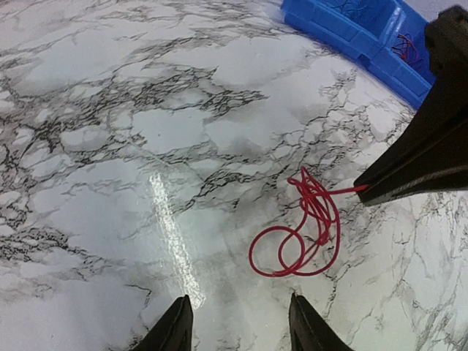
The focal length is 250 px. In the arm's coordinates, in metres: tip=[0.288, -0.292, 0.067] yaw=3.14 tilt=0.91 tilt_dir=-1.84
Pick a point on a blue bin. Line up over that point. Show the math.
Blue bin: pixel (363, 28)
Where the gripper would land: (212, 301)
Error right in the picture ≈ 0.184 m
Error up in the picture ≈ 0.310 m
Picture right, in the arm's axes = (cos(yaw), sin(yaw)) = (cos(3.14), sin(3.14)) = (-1.000, 0.002)
Picture up, in the arm's axes = (-sin(yaw), cos(yaw)) = (-0.002, -1.000)
Move = error right × picture right + error up × picture up = 0.184 × (-1.000, 0.002) + 0.310 × (-0.002, -1.000) = (-0.185, -0.310) m
Target = tip + move = (0.288, -0.292) + (-0.185, -0.310) = (0.103, -0.602) m
Length of the move = √((-0.185)² + (-0.310)²) = 0.361 m
Lined up before moving (within 0.02 m)? 0.361 ≥ 0.02, so no
